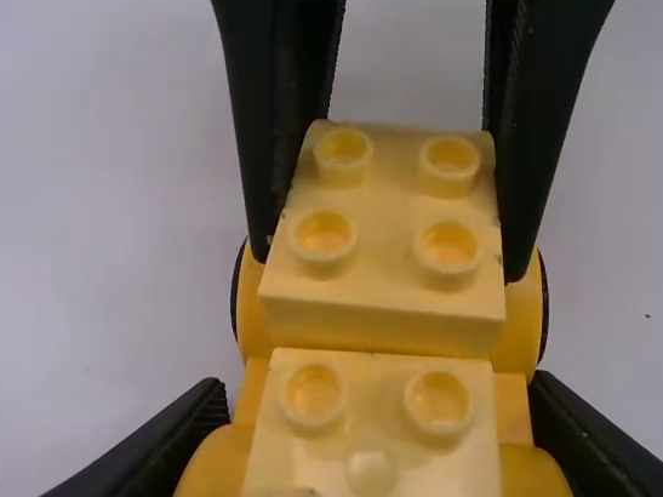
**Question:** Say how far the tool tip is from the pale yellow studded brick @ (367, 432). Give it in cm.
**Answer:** 3.3 cm, roughly.

